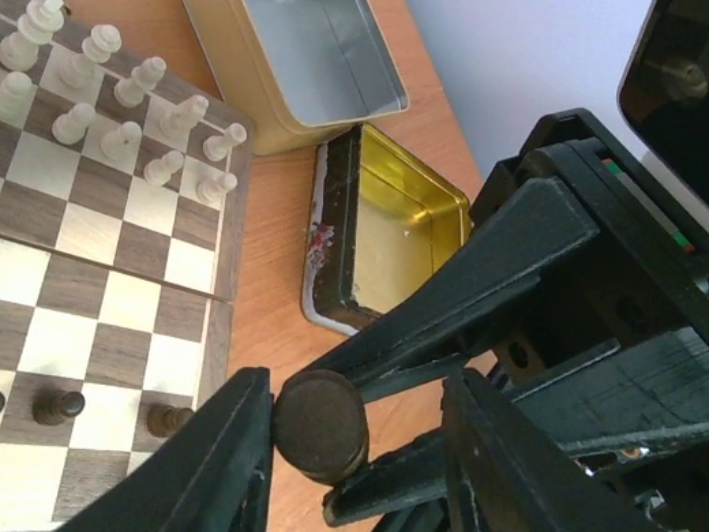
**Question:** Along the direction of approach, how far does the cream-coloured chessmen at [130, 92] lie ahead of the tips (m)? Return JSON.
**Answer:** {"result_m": 0.245}

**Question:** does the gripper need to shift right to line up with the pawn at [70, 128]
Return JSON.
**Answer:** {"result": false}

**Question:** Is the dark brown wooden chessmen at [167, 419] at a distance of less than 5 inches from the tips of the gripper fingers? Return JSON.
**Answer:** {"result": false}

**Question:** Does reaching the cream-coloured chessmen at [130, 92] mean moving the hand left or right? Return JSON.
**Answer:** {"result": "left"}

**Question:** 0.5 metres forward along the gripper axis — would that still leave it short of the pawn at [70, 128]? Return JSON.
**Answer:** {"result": false}

